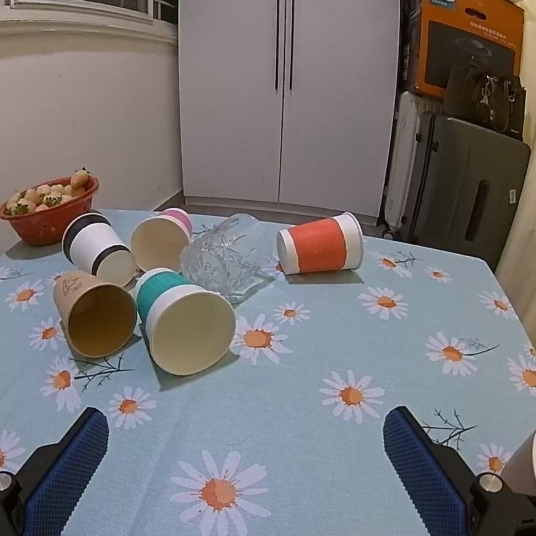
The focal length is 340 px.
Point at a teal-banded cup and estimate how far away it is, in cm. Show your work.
Position in the image: (186, 321)
Edge pixels: (157, 365), (197, 286)
Size in pixels = sqrt((197 - 157)^2 + (365 - 286)^2) = 89 px
True size: about 7.0 cm
Distance from the camera = focal length * true size / size in pixels = 340 * 7.0 / 89 = 26.7 cm
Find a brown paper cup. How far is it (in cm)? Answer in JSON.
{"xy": [100, 316], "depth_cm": 31.4}
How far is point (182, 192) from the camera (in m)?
1.738
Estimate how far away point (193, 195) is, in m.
1.715
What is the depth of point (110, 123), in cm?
104.1
